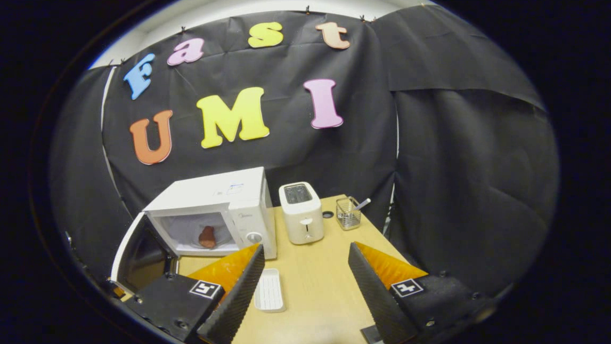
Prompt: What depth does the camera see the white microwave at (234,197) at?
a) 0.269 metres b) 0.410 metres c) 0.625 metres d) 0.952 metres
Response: b

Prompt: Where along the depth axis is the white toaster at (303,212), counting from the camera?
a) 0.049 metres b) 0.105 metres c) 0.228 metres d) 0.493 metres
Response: d

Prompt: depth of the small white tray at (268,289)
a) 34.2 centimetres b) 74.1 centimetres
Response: a

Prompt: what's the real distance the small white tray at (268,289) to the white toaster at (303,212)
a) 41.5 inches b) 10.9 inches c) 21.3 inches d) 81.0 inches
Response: b

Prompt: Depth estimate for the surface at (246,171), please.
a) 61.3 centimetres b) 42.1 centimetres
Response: a

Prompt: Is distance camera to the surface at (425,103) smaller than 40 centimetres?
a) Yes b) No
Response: b

